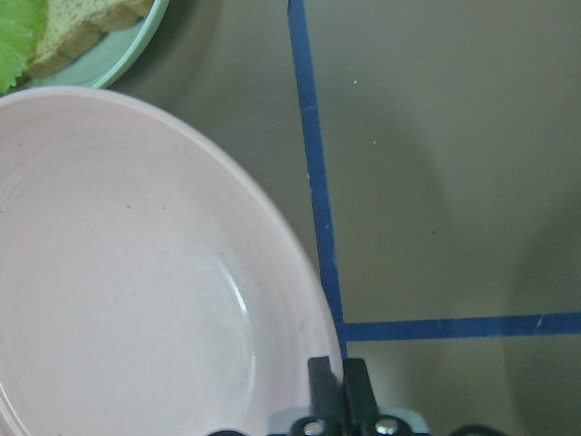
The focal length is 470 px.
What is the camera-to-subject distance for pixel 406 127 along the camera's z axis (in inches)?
9.42

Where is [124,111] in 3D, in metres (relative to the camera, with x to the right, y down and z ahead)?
(-0.056, -0.036, 0.161)

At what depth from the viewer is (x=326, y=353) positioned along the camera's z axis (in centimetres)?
14.8

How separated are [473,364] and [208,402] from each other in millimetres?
132

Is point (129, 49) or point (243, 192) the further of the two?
point (129, 49)

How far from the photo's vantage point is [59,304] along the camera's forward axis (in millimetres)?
202

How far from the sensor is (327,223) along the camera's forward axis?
255 millimetres

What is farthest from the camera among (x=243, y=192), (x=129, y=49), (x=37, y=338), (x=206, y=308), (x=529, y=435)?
(x=129, y=49)

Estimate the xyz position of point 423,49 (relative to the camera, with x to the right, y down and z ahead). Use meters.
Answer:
(0.066, -0.084, 0.234)

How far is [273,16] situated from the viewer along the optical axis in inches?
10.17

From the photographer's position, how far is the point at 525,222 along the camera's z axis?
224 millimetres

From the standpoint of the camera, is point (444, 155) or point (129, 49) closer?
point (444, 155)

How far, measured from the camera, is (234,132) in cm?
27.0

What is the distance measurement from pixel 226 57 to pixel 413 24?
10.3cm

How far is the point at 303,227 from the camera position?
10.25 inches

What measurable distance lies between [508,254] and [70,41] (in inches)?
10.48

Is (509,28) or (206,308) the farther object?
(509,28)

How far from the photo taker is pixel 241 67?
0.874 feet

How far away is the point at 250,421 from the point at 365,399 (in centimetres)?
7.0

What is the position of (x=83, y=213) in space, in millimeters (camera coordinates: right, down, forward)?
(-84, -2, 194)

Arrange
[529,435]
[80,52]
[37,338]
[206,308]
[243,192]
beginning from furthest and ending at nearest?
[80,52] > [529,435] > [37,338] > [206,308] > [243,192]

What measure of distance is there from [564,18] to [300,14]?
0.128m

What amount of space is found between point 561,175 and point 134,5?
234 millimetres
